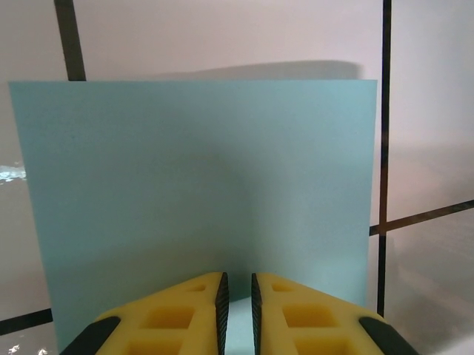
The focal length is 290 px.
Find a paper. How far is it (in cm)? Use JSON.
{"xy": [165, 183], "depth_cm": 8.0}
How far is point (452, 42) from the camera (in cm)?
11.4
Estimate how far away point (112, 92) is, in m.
0.072
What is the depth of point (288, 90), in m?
0.090
